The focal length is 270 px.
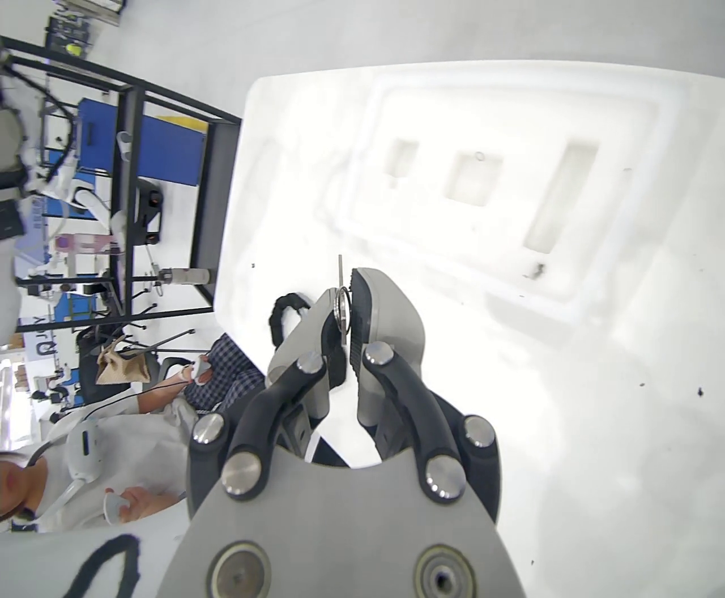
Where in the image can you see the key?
(340, 272)

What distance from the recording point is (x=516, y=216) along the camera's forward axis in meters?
0.254

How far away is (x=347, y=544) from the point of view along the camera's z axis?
0.161 ft

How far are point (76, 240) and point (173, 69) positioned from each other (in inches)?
108.88

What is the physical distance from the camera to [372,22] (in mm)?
1067

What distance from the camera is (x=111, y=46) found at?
3.873 meters

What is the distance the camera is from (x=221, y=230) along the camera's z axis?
45.32 inches

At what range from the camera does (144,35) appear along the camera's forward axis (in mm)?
3190

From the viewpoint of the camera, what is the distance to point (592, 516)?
244mm

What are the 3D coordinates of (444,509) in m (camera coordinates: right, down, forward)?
(0.019, 0.044, 0.053)

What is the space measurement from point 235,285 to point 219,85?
210.7cm

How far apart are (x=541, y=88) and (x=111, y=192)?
1475 mm

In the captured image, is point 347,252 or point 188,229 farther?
point 188,229

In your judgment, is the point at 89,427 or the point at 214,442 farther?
the point at 89,427

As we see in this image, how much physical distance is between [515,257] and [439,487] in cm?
25.7

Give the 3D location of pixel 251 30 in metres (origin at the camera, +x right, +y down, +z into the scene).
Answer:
(-0.648, -1.726, 1.650)

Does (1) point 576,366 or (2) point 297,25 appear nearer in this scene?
(1) point 576,366

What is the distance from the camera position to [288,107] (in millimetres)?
513
